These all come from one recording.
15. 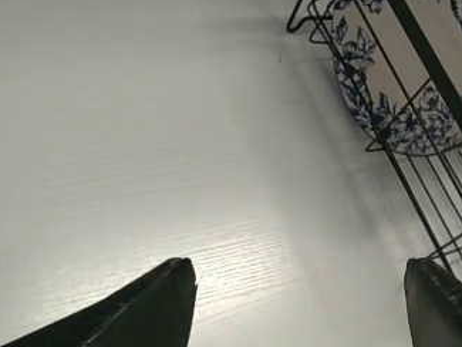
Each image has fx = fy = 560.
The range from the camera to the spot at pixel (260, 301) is 41.4 centimetres.
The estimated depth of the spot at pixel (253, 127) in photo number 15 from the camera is 50.4 centimetres.
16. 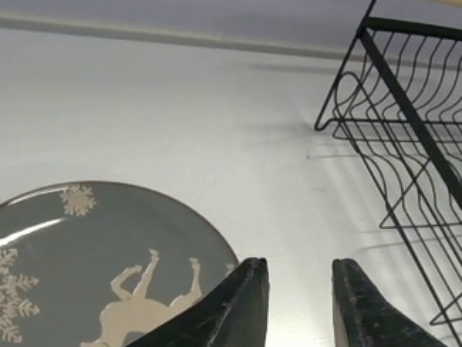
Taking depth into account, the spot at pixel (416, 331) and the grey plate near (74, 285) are 35.5 centimetres apart.
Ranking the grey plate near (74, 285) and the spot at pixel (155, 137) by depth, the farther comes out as the spot at pixel (155, 137).
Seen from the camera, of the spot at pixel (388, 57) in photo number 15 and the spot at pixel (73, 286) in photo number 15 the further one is the spot at pixel (388, 57) in photo number 15.
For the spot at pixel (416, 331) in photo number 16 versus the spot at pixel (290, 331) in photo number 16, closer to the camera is the spot at pixel (416, 331) in photo number 16.
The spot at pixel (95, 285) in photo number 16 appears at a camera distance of 41.3 centimetres.
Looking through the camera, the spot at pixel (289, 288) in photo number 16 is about 50.7 centimetres away.
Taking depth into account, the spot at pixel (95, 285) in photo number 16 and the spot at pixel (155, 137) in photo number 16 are 21.0 centimetres apart.
